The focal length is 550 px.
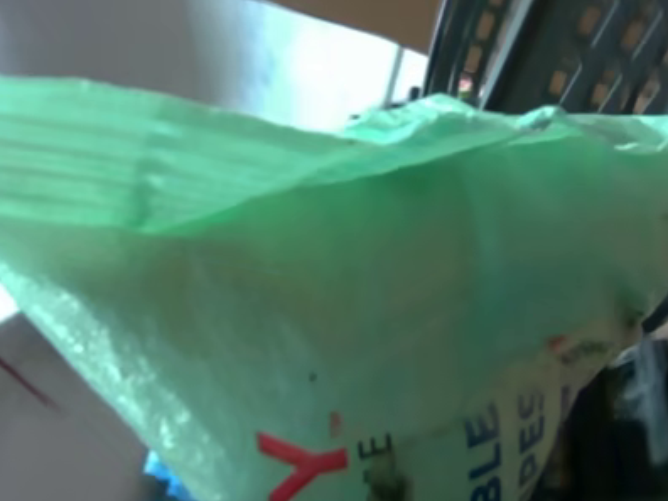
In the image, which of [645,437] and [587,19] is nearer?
[587,19]

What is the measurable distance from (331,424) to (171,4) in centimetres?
278.2

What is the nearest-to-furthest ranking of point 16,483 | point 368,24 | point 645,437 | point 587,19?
1. point 587,19
2. point 645,437
3. point 368,24
4. point 16,483

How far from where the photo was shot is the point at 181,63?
2.714 metres

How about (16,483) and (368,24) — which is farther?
(16,483)

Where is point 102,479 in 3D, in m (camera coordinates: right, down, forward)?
(-1.506, 1.509, 3.799)

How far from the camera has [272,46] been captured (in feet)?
8.440

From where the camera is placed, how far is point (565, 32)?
0.837ft

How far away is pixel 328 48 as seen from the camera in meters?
2.520

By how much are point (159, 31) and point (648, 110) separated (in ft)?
8.807

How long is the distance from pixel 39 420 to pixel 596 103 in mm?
3823

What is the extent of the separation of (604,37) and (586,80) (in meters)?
0.024

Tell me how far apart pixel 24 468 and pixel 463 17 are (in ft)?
12.248

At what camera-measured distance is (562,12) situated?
0.247 meters

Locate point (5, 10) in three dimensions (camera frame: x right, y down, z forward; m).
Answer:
(-1.456, -1.074, 2.578)

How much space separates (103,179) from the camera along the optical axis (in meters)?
0.065

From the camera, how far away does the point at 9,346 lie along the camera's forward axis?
330.5 centimetres

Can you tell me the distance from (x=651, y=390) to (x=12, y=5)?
9.701 feet

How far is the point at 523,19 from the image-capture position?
0.827 feet

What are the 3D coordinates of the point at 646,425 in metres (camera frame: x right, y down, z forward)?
(0.279, 0.157, 0.462)

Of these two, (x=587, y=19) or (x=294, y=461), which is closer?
(x=294, y=461)

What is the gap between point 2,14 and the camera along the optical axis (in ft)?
8.483

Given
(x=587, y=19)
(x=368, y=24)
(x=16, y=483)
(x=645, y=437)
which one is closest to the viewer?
(x=587, y=19)
